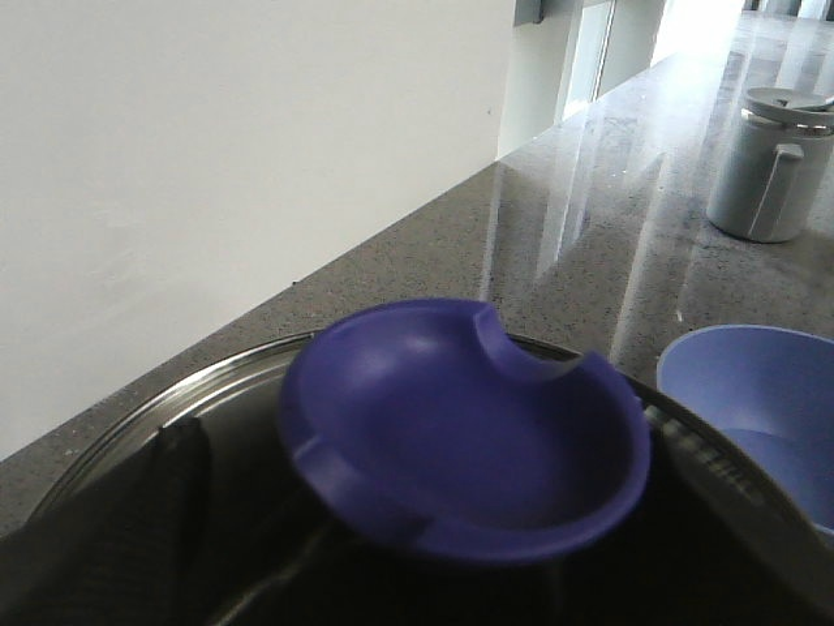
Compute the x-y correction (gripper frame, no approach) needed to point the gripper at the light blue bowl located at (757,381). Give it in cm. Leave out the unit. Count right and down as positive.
[19.5, 10.6]
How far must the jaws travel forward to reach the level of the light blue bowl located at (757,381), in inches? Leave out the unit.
8.8
